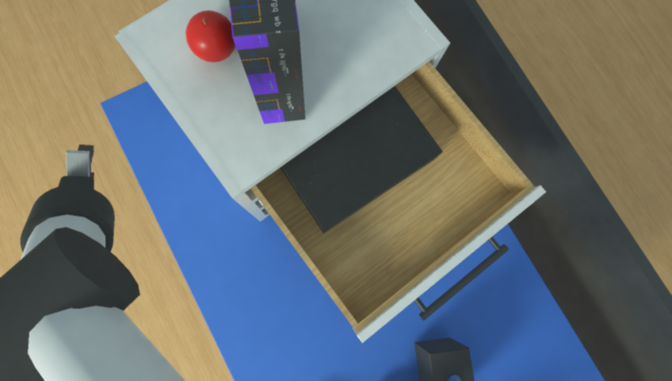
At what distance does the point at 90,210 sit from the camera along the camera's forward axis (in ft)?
1.00

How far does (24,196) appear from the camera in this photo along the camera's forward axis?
5.197 feet

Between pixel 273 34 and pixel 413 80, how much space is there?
0.36 m

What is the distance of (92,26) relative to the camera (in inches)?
68.01

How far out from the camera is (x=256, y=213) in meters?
0.71

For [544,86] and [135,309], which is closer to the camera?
[135,309]

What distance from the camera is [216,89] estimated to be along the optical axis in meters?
0.56

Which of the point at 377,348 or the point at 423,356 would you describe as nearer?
the point at 423,356

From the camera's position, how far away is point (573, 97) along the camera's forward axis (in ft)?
5.82

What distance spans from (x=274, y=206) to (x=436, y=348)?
0.36 meters

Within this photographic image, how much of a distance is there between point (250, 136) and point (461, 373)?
500mm

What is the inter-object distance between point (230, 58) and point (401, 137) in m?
0.26

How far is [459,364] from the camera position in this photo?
667 millimetres

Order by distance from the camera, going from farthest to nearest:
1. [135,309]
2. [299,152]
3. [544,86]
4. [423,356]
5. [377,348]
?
[544,86]
[135,309]
[377,348]
[423,356]
[299,152]

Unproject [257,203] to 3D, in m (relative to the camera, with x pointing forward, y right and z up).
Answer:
(0.702, -0.133, -0.022)

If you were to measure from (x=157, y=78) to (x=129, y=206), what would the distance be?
3.942 feet

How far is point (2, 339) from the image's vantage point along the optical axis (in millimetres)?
215

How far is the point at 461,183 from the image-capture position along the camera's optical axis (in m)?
0.63

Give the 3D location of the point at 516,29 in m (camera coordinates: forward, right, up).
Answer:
(1.821, 0.800, 0.712)

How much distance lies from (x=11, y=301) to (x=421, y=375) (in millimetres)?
672

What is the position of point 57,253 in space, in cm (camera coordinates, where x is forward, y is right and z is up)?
(22.6, -15.3, -3.5)

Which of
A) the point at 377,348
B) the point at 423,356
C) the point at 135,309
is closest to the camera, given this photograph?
the point at 423,356

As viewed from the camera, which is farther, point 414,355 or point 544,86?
point 544,86
